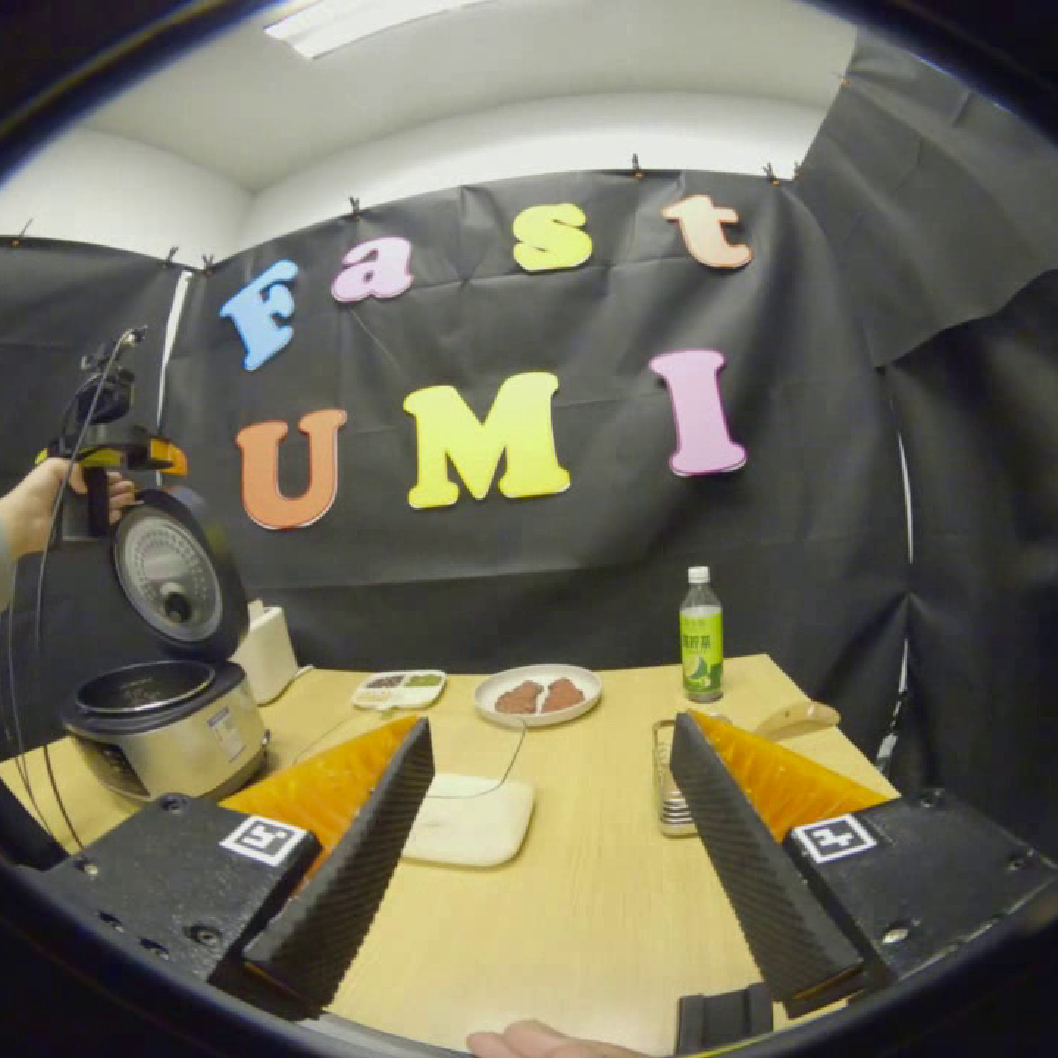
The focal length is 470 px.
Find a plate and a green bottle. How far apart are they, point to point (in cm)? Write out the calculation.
Plate: at (541, 673), depth ≈ 77.7 cm
Green bottle: at (698, 614), depth ≈ 62.0 cm
Offset in the image plane ≈ 26.1 cm
Depth offset = 77.7 − 62.0 = 15.7 cm
Total distance = √(offset in the image plane² + depth offset²) = √(26.1² + 15.7²) = 30.5 cm
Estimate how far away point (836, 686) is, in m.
0.853
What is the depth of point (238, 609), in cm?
46.7
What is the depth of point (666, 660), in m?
0.925
